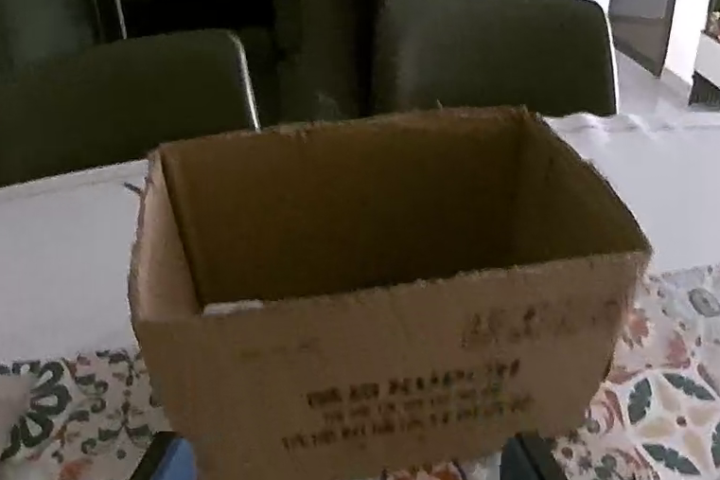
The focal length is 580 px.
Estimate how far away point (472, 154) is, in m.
0.351
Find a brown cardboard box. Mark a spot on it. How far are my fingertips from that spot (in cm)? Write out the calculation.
Where the fingertips would meet: pixel (346, 445), depth ≈ 13.1 cm
Brown cardboard box: pixel (425, 284), depth ≈ 22.3 cm
Forward = object depth - fingertip depth = 22.3 - 13.1 = 9.2 cm
Right of the fingertips ≈ 3.0 cm
Down from the fingertips ≈ -3.8 cm
Total distance = √(forward² + right² + down²) = √(9.2² + 3.0² + (-3.8)²) = 10.4 cm
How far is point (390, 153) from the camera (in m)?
0.341
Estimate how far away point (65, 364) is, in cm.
39.7
